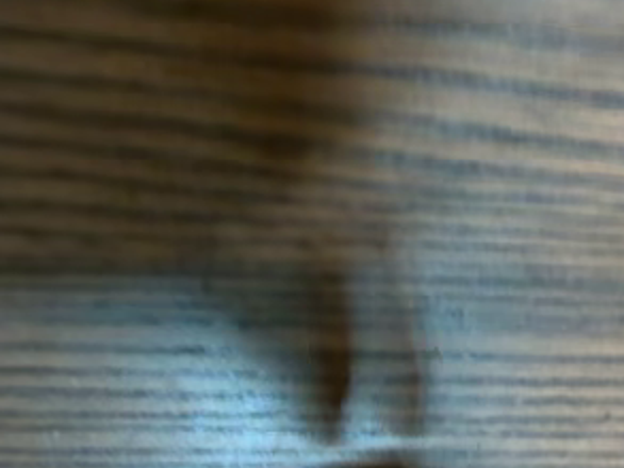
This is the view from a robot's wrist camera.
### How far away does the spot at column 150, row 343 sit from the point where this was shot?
~94 mm

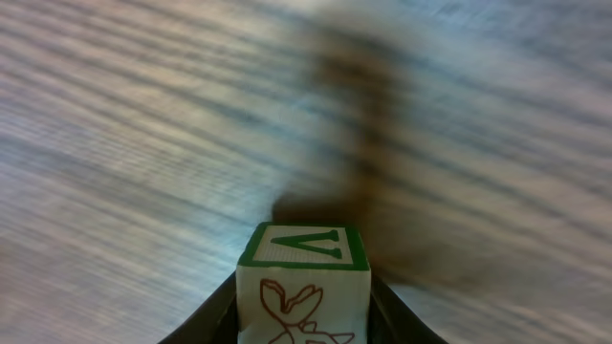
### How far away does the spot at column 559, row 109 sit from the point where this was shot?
~80 mm

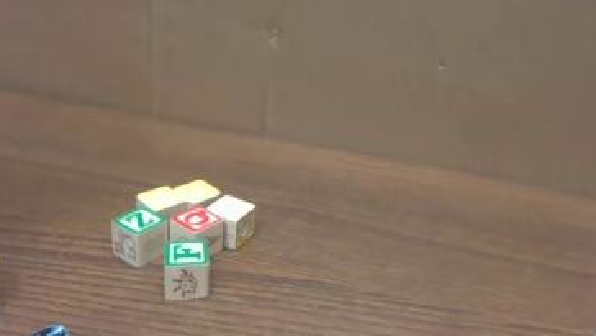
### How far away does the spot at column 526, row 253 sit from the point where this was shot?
~488 mm

